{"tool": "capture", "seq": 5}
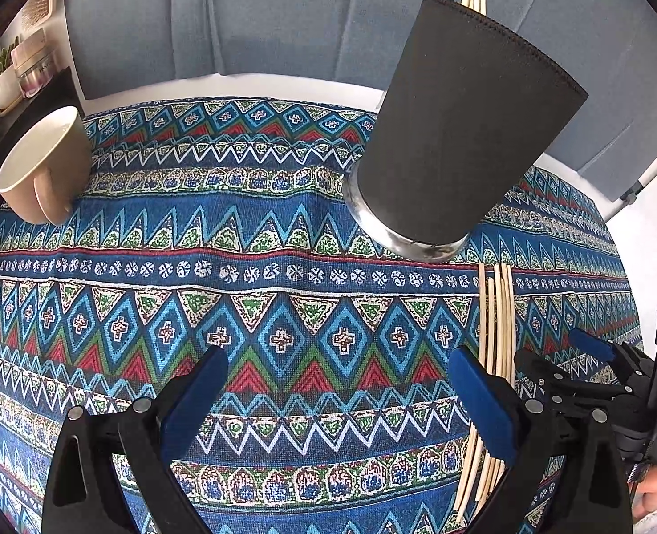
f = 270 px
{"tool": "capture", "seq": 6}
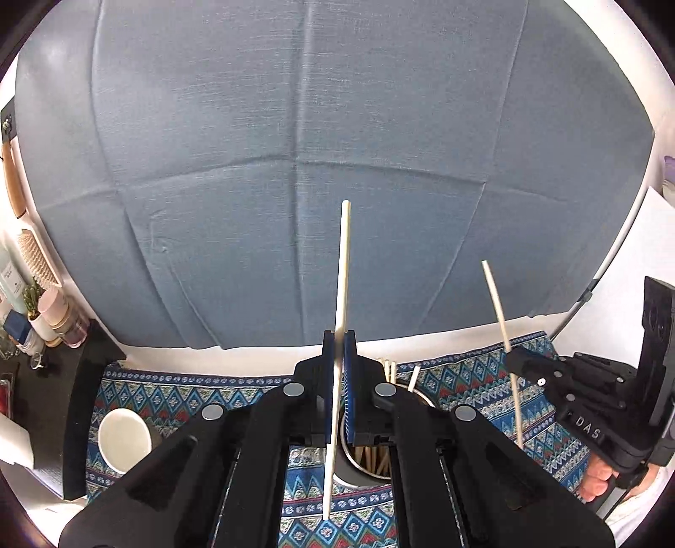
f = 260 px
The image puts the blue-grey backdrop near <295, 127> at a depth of 19.2 centimetres.
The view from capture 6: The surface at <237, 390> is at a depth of 35.4 centimetres.
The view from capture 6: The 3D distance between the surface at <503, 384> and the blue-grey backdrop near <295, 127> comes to 53.1 centimetres.
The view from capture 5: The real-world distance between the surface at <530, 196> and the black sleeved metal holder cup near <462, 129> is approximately 28.5 centimetres.
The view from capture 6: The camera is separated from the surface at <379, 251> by 29.9 centimetres.
